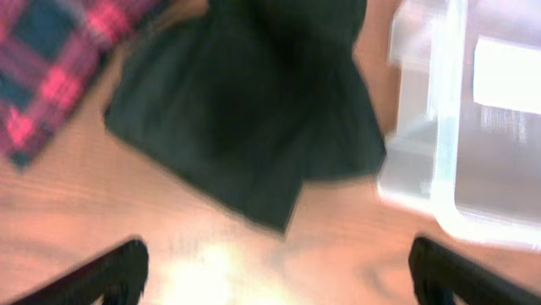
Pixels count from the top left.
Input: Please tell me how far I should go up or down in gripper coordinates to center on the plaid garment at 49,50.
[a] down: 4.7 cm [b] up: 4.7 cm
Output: b
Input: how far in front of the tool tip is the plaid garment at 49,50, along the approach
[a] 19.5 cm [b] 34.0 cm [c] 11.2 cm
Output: a
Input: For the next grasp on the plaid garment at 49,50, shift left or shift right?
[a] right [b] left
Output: b
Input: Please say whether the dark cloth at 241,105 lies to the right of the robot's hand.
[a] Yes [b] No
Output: b
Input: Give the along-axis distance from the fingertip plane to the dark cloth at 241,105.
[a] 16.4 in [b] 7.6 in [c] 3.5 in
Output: b
